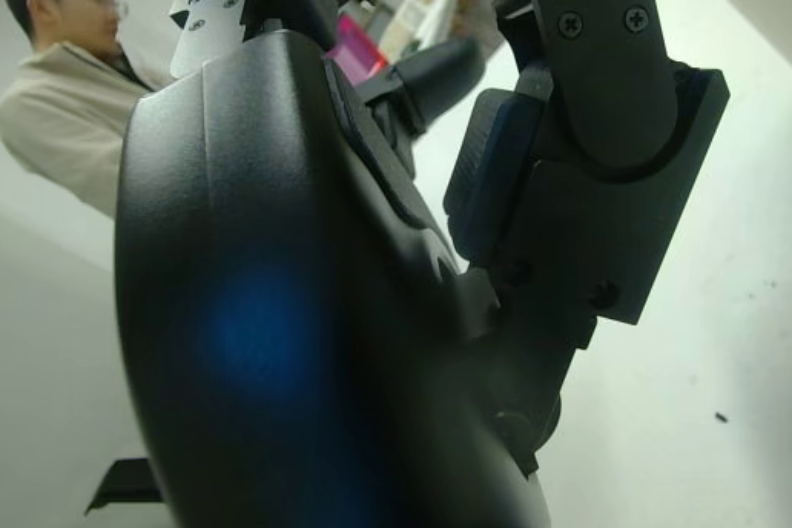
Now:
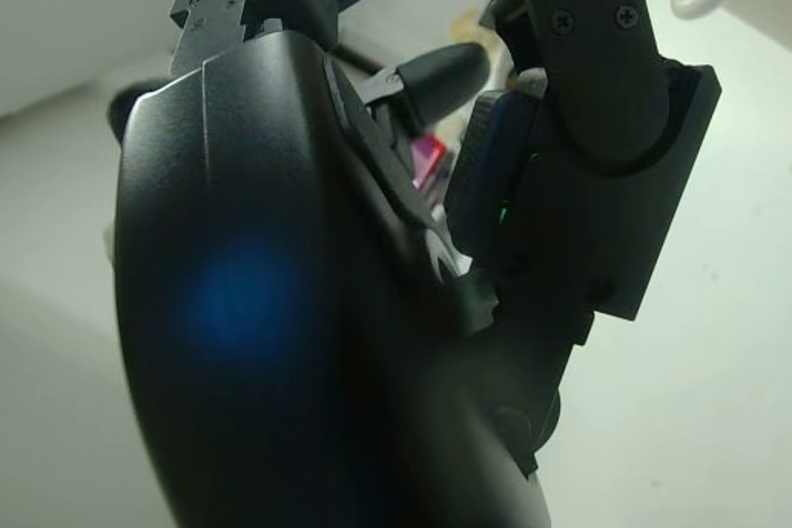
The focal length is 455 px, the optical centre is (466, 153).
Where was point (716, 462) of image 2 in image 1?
[585, 396]
